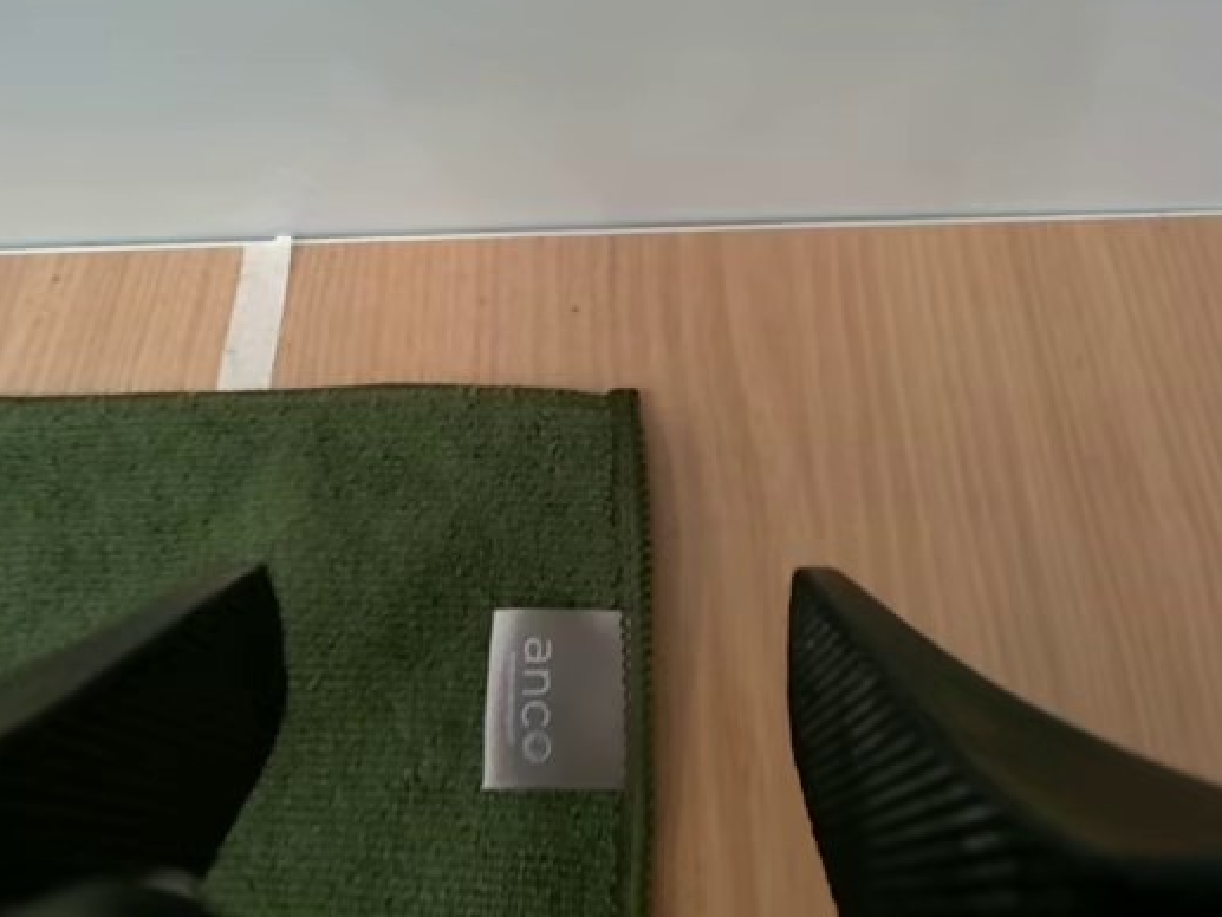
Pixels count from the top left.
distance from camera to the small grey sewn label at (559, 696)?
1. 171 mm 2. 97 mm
1. 171 mm
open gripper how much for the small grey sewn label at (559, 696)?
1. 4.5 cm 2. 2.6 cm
2. 2.6 cm
